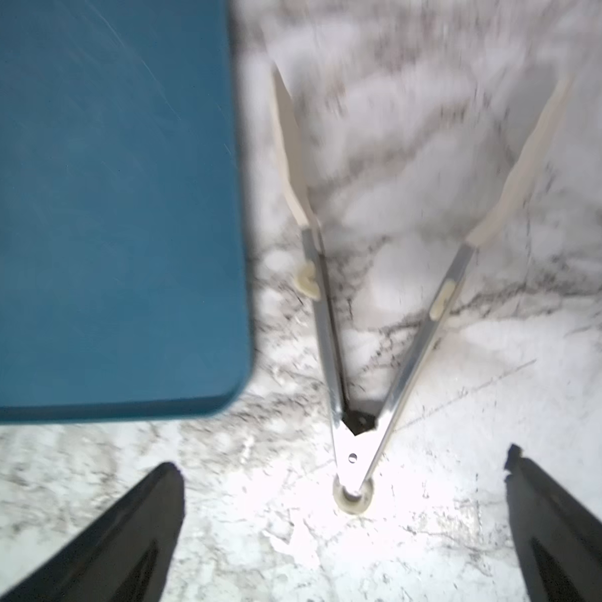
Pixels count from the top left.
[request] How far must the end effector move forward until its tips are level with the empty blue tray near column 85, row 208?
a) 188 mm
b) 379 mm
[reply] a) 188 mm
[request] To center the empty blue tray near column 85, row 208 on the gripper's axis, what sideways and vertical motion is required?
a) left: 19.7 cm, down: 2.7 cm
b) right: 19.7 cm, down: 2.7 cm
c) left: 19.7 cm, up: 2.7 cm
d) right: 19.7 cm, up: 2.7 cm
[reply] c) left: 19.7 cm, up: 2.7 cm
